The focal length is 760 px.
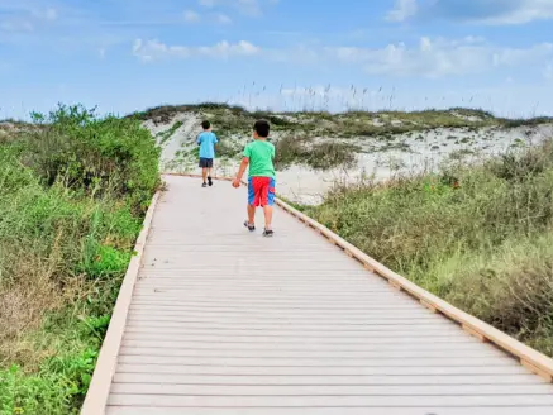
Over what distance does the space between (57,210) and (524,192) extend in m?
6.23

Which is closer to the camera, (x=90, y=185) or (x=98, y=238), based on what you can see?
(x=98, y=238)

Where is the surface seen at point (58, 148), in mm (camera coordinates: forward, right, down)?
(14433, -4247, -1140)

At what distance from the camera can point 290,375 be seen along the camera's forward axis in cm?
533

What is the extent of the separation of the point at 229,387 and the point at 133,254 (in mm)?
4198

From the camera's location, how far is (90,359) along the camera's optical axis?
17.5 feet

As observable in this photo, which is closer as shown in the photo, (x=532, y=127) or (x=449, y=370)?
(x=449, y=370)

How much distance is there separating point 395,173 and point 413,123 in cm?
1582

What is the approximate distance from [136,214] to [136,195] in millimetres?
1282

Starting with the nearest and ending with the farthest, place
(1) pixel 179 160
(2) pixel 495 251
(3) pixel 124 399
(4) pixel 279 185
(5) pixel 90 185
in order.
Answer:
(3) pixel 124 399 < (2) pixel 495 251 < (5) pixel 90 185 < (4) pixel 279 185 < (1) pixel 179 160

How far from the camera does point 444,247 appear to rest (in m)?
10.3

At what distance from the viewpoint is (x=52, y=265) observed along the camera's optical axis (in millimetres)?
7465

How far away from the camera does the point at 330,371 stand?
5.44 m

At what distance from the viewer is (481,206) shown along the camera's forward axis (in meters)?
11.1

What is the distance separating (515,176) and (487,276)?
5.75 meters

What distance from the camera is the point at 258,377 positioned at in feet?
17.2

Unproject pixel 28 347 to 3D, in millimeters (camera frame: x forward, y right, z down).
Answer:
(5736, -1898, 1071)

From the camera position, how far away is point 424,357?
5.92 m

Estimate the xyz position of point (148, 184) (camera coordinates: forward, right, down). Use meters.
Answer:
(16.58, -2.83, -0.51)

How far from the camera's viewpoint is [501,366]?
581 centimetres

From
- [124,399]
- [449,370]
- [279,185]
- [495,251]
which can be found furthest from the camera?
[279,185]

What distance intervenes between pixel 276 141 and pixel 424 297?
2160cm

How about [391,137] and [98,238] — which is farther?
[391,137]
